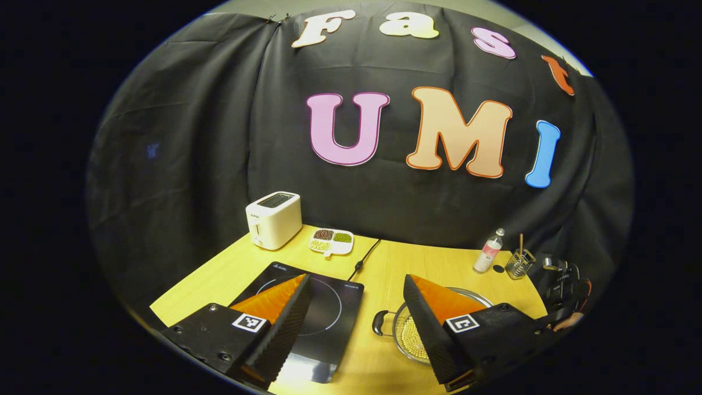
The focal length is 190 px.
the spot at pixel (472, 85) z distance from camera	38.6 centimetres
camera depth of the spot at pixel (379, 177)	60.1 centimetres
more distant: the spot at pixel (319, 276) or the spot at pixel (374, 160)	The spot at pixel (374, 160)
